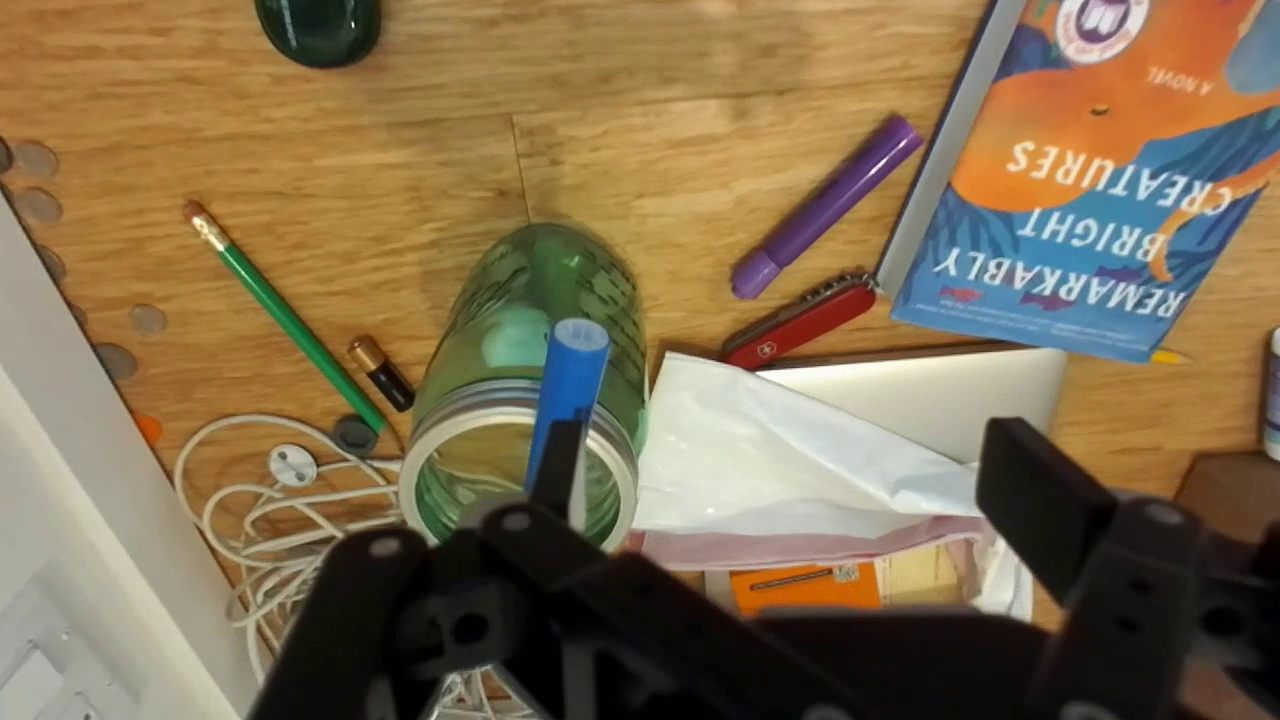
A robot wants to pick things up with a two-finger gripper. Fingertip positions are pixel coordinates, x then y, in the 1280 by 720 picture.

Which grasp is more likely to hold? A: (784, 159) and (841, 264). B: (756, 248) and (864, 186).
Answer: A

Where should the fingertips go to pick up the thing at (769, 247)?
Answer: [[792, 188], [839, 234]]

